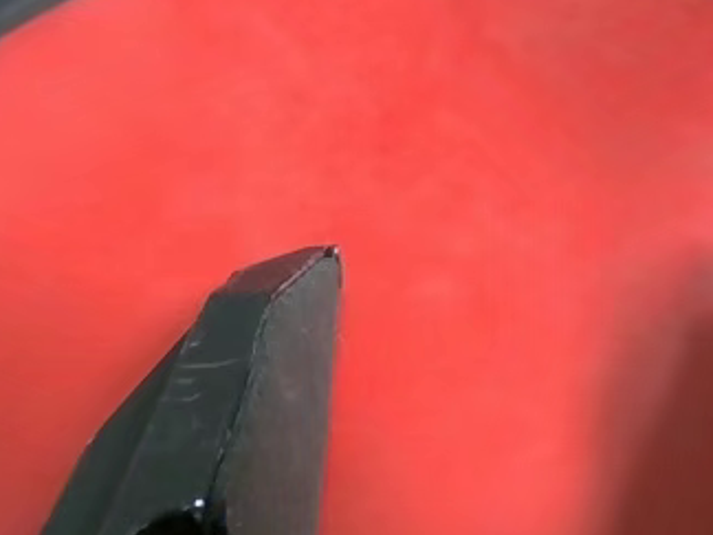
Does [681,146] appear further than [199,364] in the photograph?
Yes

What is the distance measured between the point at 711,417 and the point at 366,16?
8.0cm

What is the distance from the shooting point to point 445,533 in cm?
9.9

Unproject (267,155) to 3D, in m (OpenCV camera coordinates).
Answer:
(-0.012, -0.016, 0.125)

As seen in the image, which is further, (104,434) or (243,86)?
(243,86)

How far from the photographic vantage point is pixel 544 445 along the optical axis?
0.341 ft

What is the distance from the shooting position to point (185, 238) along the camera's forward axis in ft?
0.384

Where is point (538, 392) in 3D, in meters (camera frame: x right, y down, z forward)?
(0.022, 0.015, 0.107)

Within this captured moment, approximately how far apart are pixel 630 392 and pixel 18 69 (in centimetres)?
9.4

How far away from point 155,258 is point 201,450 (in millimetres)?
52

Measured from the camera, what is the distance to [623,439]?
0.104 m

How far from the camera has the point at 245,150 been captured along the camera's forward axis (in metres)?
0.125

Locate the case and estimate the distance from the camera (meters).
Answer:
(494, 188), 0.124 meters

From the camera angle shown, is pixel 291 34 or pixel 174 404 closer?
pixel 174 404

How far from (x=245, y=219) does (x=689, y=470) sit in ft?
0.213

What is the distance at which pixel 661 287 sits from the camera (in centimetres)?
11.5

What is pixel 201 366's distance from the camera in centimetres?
7.5

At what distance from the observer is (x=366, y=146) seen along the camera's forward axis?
12.7 cm
